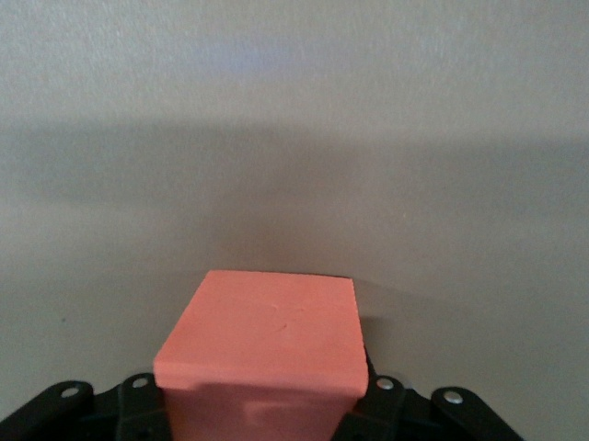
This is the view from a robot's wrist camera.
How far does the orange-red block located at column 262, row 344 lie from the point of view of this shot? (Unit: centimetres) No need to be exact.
11 cm

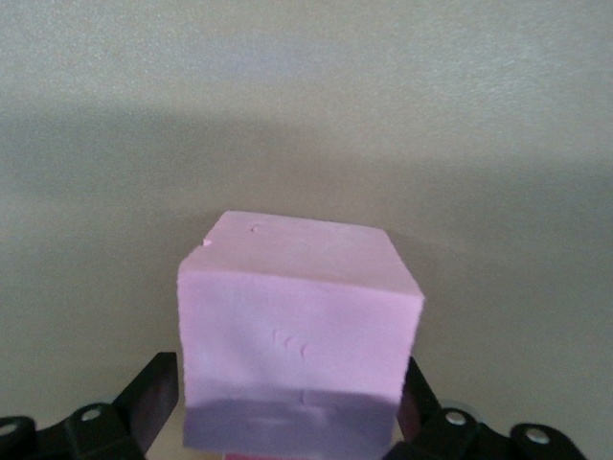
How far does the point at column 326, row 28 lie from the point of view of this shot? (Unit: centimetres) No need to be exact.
13 cm

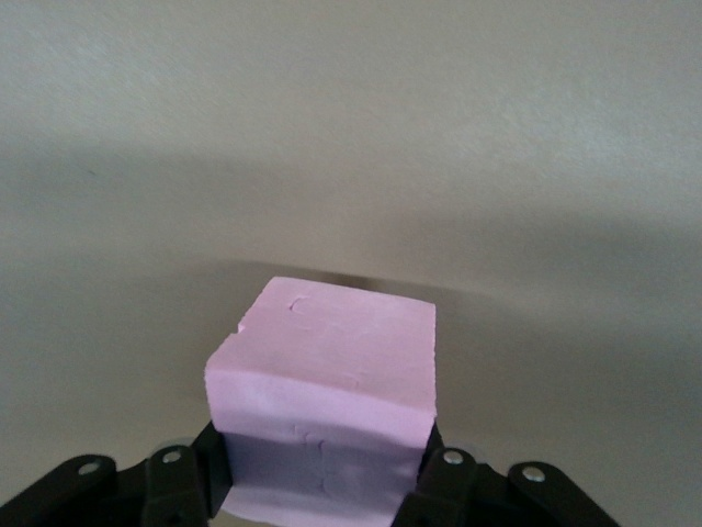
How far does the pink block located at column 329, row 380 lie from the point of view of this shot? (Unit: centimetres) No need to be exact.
11 cm

